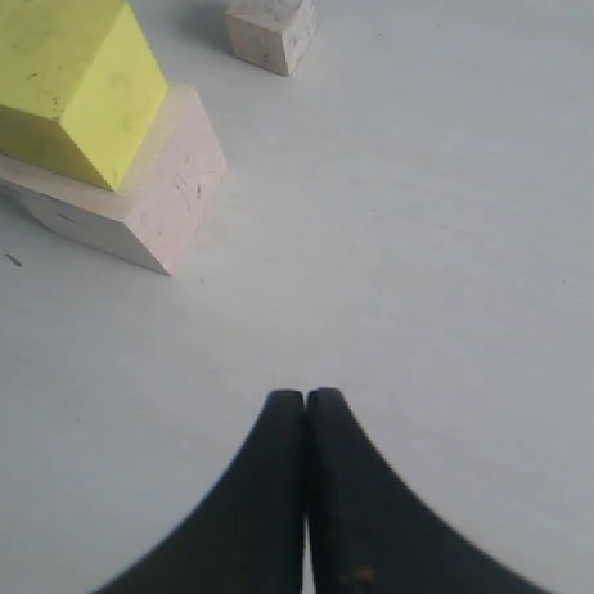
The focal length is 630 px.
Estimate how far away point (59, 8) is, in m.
0.26
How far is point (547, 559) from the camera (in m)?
0.30
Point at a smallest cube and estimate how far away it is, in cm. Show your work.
Location: (269, 16)
Endpoints: (231, 5), (311, 37)
Size in pixels = √((311 - 231)² + (37 - 5)²) = 86 px
Actual size ≈ 5.5 cm
Distance from the camera = focal length × actual size / size in pixels = 630 × 5.5 / 86 = 40.3 cm
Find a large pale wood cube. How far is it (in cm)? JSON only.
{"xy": [143, 224], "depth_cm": 31.1}
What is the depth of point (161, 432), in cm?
33.5
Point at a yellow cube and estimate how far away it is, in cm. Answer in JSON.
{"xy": [52, 67], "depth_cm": 24.9}
